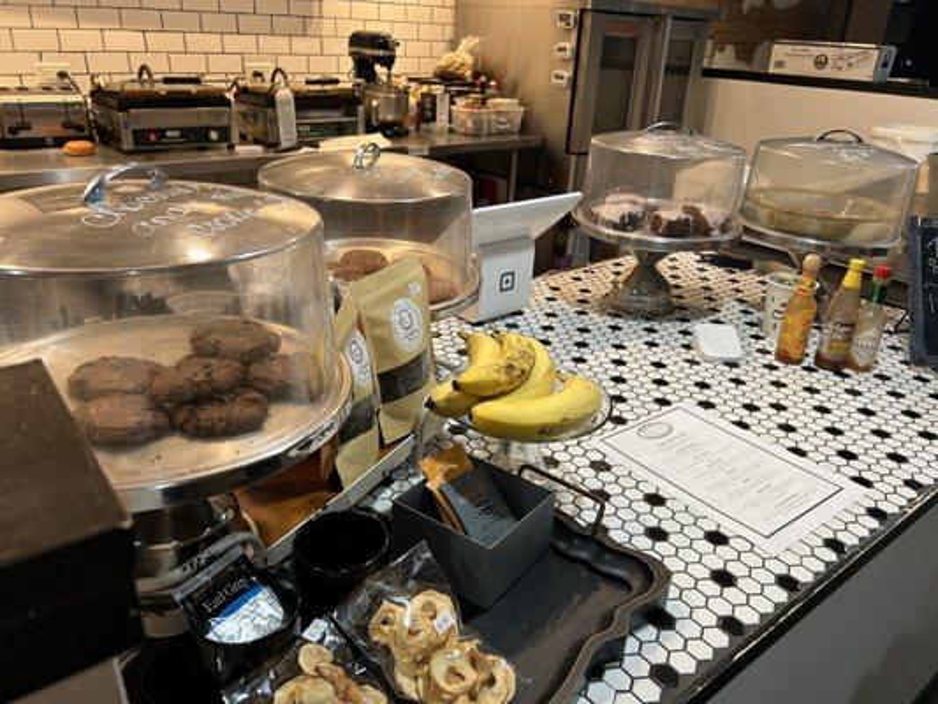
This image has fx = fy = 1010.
Question: Give the depth of the bag of granola @ 361,396 relative to the camera.
Answer: 1067 millimeters

Question: distance the cardboard box @ 470,553 and the surface at 220,444
Answer: 249 millimeters

Question: Distance from the pastry display case @ 388,217 to the printed menu paper @ 729,476?
Answer: 558 millimeters

